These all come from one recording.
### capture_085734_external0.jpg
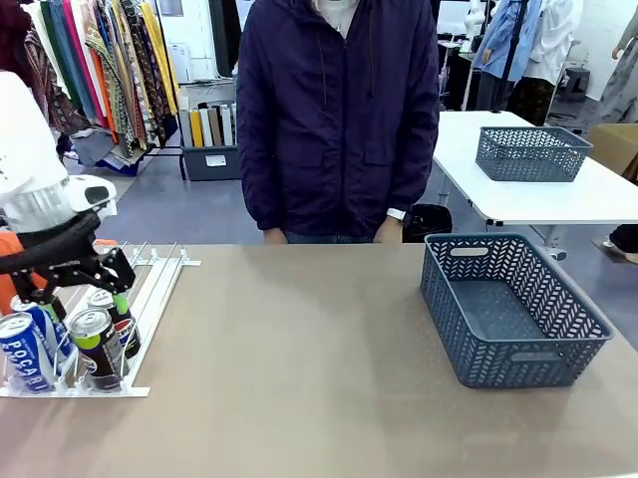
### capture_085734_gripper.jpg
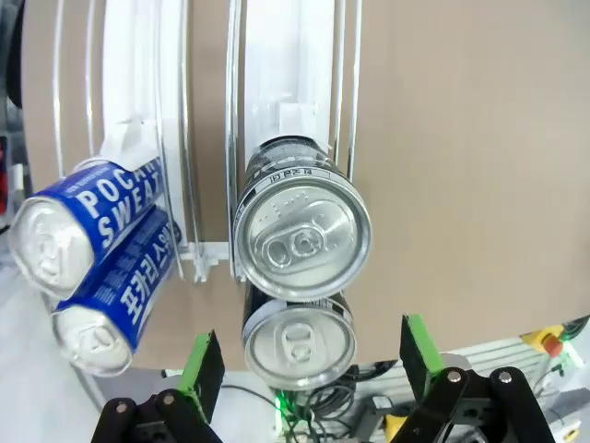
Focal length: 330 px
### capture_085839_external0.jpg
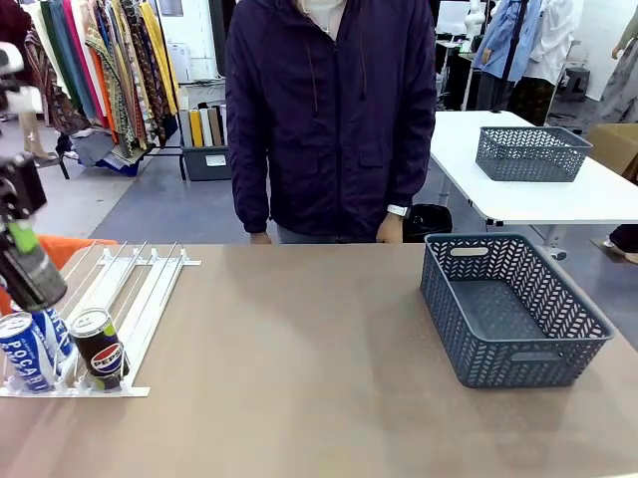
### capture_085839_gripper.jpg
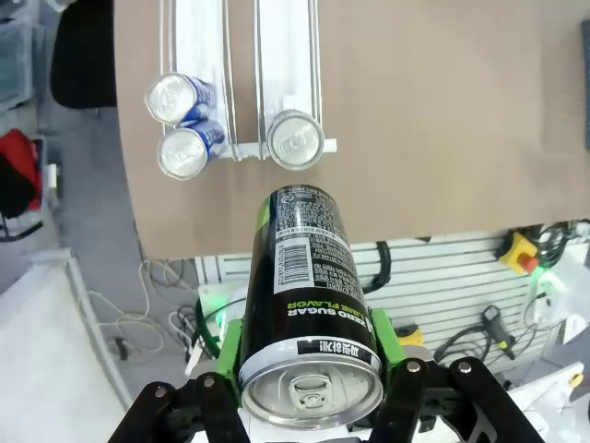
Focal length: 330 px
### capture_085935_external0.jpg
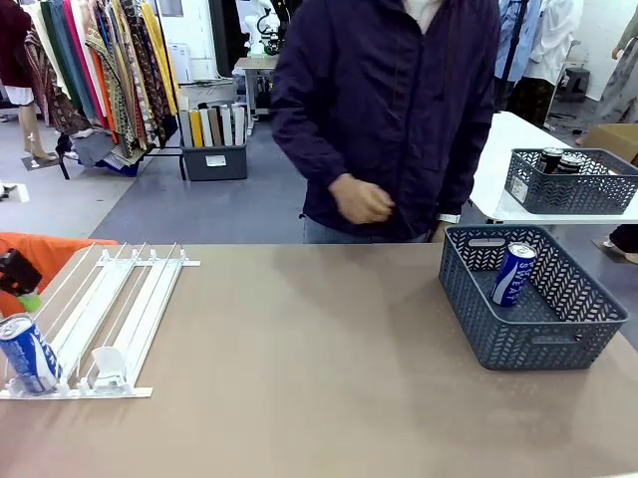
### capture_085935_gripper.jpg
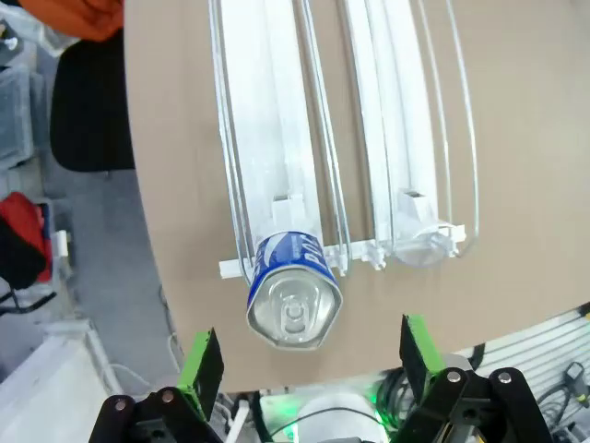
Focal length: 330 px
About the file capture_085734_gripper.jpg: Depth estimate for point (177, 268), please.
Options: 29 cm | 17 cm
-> 29 cm
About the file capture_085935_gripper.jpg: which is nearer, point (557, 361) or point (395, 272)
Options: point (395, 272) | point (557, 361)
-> point (395, 272)
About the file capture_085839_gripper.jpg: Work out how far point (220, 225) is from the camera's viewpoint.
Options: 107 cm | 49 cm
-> 49 cm
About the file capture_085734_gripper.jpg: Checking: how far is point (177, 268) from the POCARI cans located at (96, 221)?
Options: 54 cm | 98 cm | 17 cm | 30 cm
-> 17 cm
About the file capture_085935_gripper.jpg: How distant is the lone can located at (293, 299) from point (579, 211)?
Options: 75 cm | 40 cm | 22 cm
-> 40 cm
